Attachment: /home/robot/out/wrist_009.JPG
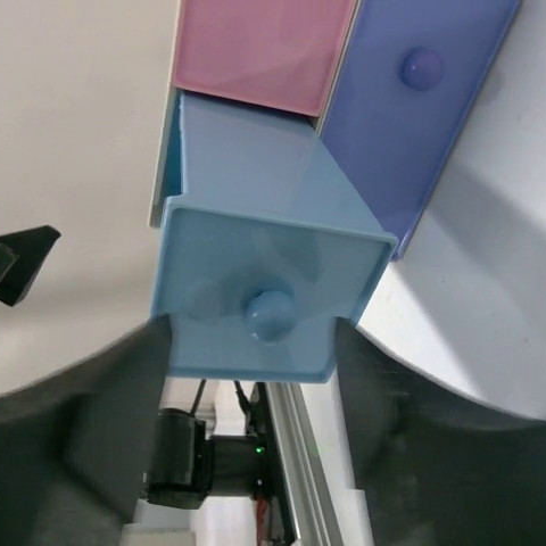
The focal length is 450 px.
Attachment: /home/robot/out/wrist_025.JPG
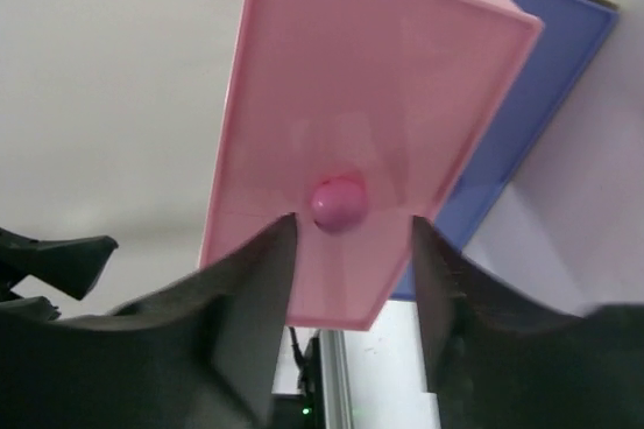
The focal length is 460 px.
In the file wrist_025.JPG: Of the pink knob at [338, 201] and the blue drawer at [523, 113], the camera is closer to the pink knob.
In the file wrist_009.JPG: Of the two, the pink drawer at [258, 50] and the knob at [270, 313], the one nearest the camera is the knob.
